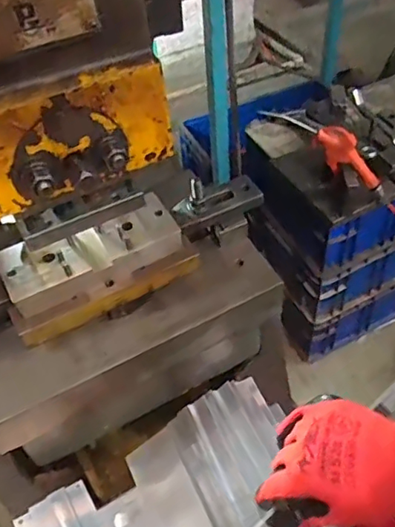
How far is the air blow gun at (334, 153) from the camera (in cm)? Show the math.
Endpoints: (274, 111), (381, 197)
Physical size ~ 22.5 cm
Apparent size = sqrt((381 - 274)**2 + (197 - 111)**2) = 137 px
Focal length ~ 530 px
Distance from the camera = focal length * physical size / apparent size = 530 * 22.5 / 137 = 87.0 cm
